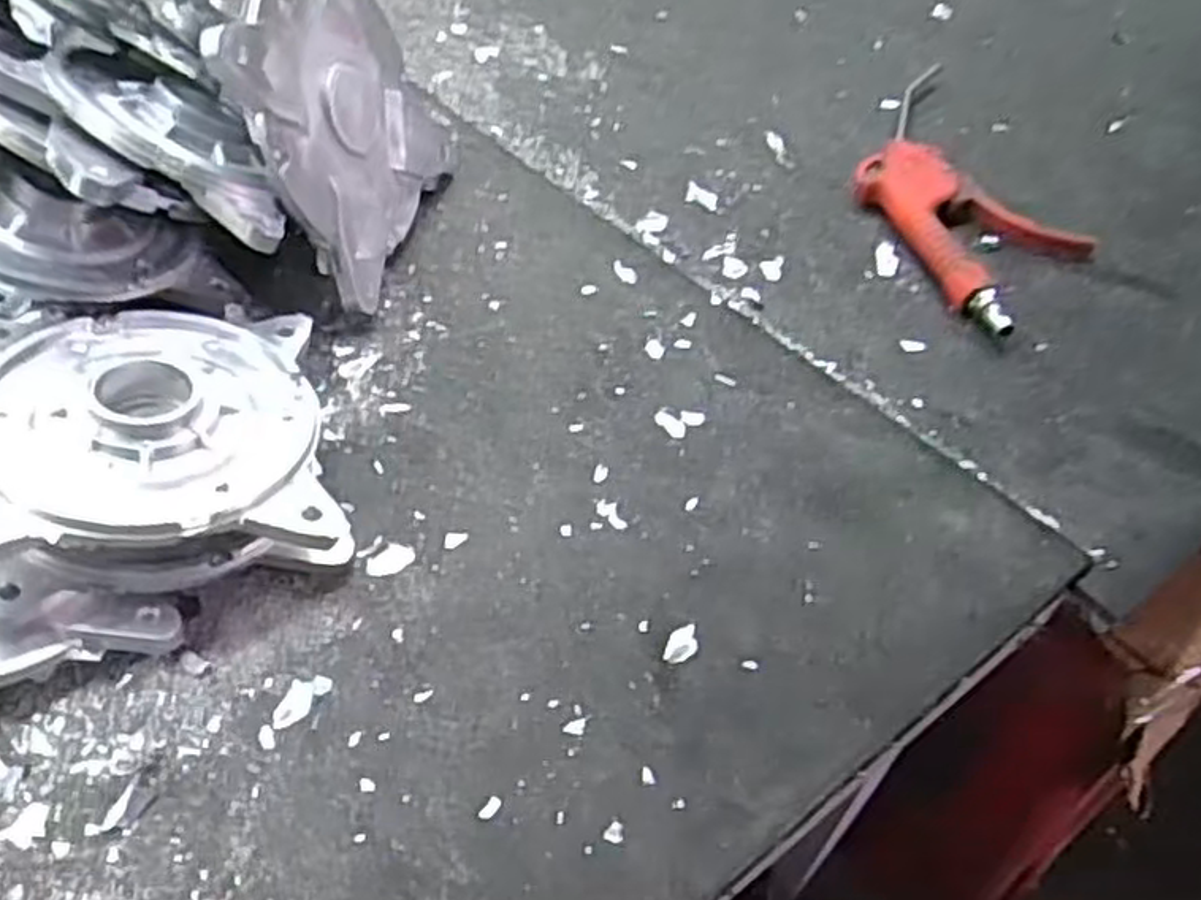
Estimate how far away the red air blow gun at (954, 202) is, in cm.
60.3
